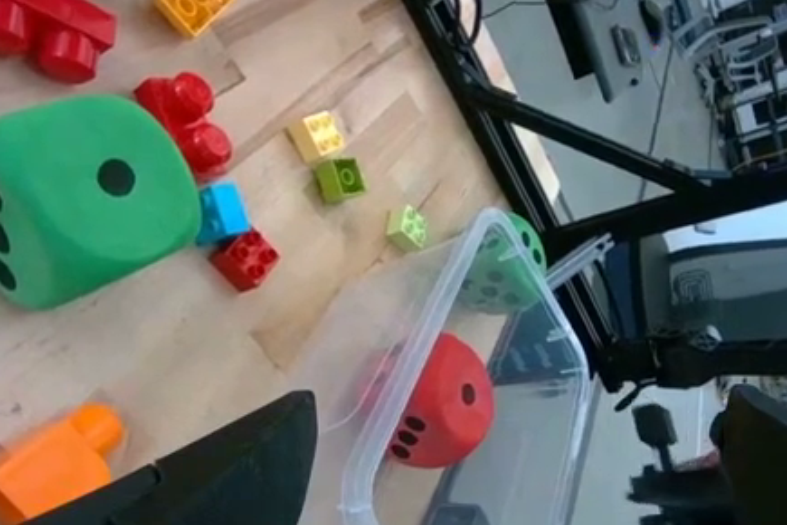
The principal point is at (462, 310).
Where does the green die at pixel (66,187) lie, in centimeters, relative to the point between the gripper's closed fingertips? Use camera axes x right, y down, z forward. Answer: (-17.6, -7.0, 13.3)
